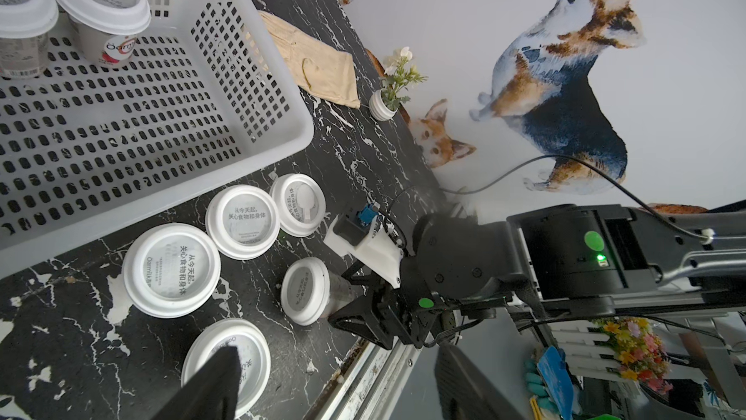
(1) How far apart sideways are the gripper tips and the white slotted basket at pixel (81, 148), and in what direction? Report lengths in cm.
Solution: Should be 25.0 centimeters left.
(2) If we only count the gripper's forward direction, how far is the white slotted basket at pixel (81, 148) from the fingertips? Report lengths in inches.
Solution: 7.9 inches in the pointing direction.
